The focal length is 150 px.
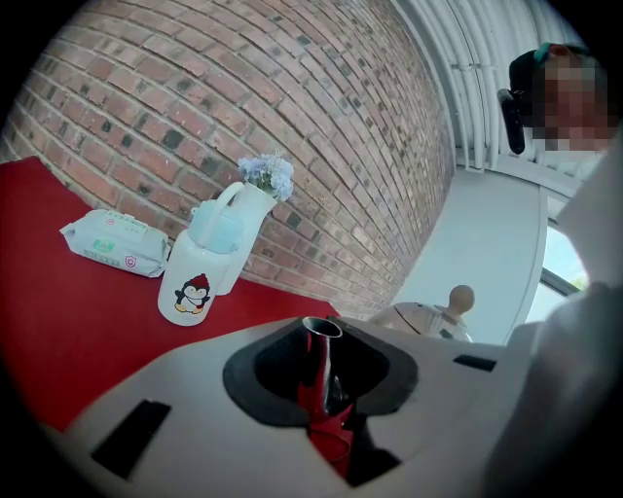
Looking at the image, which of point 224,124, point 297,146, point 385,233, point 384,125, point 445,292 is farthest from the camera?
point 445,292

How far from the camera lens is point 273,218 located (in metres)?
0.399

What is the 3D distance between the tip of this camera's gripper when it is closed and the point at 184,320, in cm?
20.6

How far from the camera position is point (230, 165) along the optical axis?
291 mm

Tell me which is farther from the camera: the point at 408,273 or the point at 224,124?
the point at 408,273

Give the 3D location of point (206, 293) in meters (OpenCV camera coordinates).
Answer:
(-0.146, 0.064, 0.169)

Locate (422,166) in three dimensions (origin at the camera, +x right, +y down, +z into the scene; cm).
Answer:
(68.6, -50.4, 73.9)

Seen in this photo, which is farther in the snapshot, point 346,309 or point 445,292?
point 445,292

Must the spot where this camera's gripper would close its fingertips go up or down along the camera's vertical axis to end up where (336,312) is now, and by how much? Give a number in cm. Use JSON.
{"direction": "down", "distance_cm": 24.6}

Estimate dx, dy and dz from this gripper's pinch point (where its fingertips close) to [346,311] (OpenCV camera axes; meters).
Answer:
(0.182, 0.339, 0.716)

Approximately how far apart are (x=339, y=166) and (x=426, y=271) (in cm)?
129.4

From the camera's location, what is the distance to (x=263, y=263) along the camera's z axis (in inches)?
16.97

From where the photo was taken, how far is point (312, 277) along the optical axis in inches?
22.32

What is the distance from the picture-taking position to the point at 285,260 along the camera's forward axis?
47.2cm

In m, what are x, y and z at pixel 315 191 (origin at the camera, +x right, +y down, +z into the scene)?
(0.005, -0.170, 0.436)

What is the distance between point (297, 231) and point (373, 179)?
0.383m

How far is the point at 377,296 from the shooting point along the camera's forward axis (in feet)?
3.285

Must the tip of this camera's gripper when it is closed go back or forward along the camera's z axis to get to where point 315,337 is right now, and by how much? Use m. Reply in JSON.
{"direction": "back", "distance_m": 0.020}

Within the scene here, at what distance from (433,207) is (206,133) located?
151.8cm

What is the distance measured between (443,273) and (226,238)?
5.102 feet

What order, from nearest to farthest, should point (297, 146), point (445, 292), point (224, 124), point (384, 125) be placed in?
point (224, 124)
point (297, 146)
point (384, 125)
point (445, 292)

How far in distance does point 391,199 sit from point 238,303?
2.479ft

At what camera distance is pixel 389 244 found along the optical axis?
81.0 centimetres

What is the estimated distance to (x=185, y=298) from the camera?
0.149 meters

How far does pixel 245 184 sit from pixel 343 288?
62.6 cm

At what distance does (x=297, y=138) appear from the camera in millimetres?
343

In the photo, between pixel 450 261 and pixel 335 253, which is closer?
pixel 335 253
